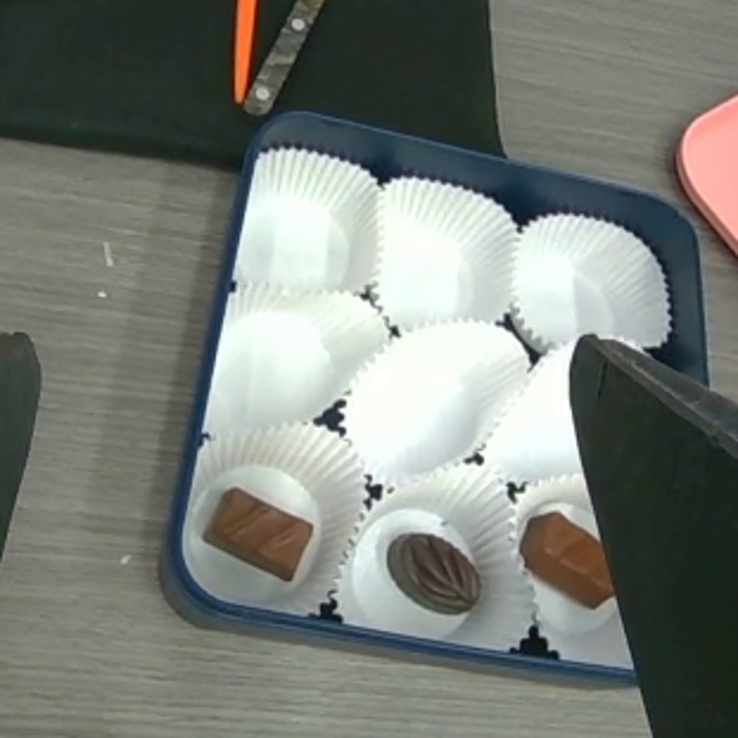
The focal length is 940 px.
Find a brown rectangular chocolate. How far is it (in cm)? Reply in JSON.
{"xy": [250, 530], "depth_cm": 32.3}
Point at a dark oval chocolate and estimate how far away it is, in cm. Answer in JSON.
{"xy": [433, 573], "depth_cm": 33.0}
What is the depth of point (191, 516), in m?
0.328
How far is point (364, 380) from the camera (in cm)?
34.1
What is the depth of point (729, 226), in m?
0.432
